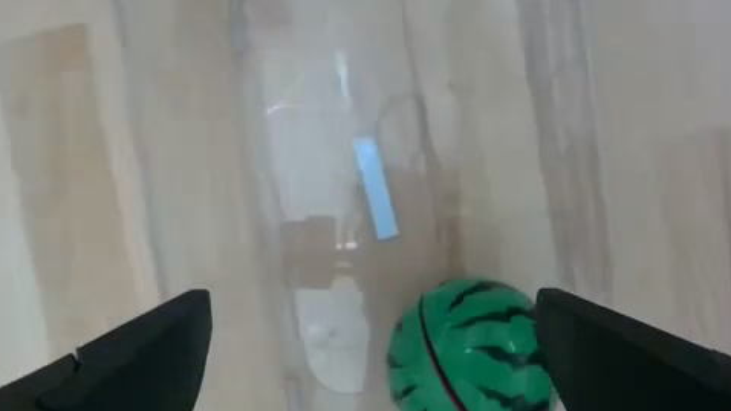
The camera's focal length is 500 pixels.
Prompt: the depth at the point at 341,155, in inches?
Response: 8.4

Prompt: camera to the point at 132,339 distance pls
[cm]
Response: 7.6

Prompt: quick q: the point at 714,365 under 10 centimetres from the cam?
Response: yes

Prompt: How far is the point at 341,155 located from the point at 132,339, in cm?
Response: 14.7

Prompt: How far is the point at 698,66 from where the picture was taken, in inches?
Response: 8.2

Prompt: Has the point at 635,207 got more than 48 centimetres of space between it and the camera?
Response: no

